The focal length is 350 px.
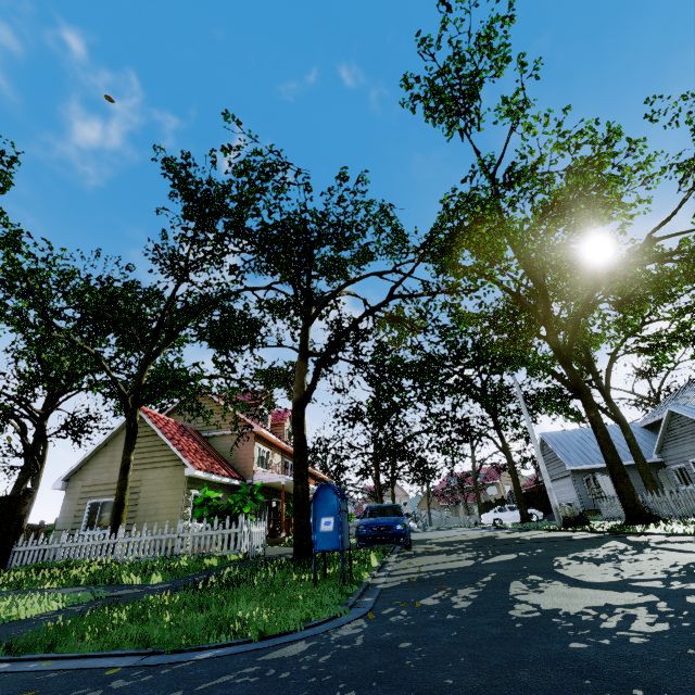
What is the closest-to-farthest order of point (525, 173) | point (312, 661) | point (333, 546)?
point (312, 661), point (333, 546), point (525, 173)

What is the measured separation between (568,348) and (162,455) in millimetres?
18606

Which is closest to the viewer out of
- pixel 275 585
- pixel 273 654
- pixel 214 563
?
pixel 273 654

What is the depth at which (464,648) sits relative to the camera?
2.10 m

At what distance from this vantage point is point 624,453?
25969 mm

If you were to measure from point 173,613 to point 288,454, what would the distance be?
24154 mm

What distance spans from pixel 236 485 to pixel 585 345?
69.1 feet

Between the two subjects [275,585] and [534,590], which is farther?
[275,585]

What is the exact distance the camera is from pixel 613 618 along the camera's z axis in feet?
8.03

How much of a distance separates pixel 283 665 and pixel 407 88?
498 inches

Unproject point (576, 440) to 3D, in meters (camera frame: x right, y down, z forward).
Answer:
(18.68, 7.59, 28.39)

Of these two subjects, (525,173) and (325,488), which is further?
(525,173)

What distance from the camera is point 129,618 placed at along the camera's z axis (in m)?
3.13

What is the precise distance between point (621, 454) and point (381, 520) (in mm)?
24545

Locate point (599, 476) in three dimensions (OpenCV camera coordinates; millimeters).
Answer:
(18505, 9431, 25469)

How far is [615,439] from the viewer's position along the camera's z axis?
27.7 m

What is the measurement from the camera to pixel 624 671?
5.39 feet

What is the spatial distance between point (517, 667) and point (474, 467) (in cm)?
4371

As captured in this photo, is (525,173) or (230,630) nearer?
(230,630)

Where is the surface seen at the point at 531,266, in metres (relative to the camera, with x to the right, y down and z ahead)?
(7.69, -3.38, 14.52)

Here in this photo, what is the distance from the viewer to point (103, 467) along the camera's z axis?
16.3 m

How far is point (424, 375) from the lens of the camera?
10242 millimetres

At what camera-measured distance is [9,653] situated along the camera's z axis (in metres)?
2.69
